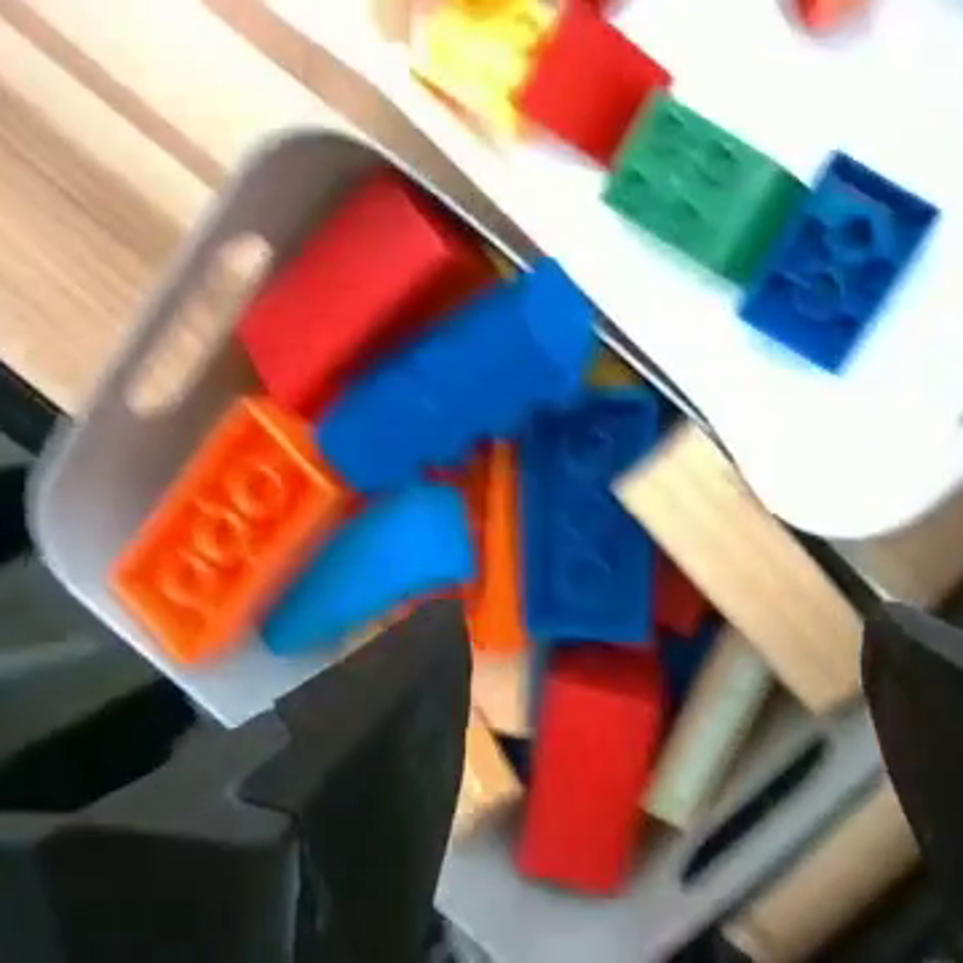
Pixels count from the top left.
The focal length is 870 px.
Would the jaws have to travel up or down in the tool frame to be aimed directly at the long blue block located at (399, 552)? down
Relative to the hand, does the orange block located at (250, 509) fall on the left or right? left
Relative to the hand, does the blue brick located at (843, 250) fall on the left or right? right
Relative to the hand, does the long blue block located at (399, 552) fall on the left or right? left
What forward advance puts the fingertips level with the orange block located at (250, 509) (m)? 0.105 meters
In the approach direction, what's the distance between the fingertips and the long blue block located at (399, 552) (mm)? 101 millimeters
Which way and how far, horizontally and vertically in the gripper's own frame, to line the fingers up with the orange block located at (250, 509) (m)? 0.098 meters to the left, 0.025 meters down
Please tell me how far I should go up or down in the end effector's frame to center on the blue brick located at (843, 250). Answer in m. 0.034 meters up
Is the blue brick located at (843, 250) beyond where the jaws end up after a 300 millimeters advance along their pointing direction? no
